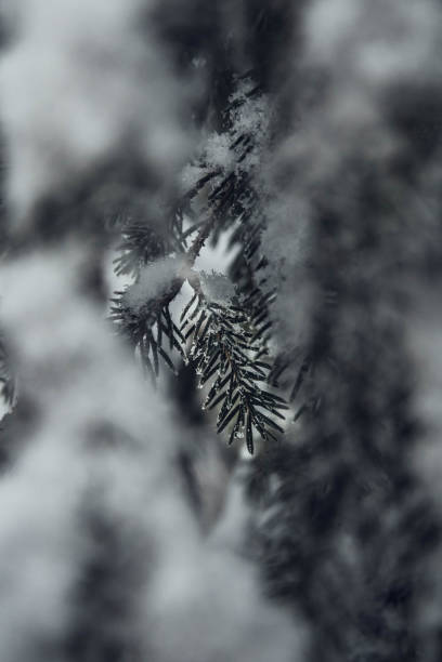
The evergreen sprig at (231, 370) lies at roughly 29 centimetres from the camera.
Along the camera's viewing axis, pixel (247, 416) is 29 centimetres out.
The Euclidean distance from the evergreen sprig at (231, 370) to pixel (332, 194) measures 10 centimetres.
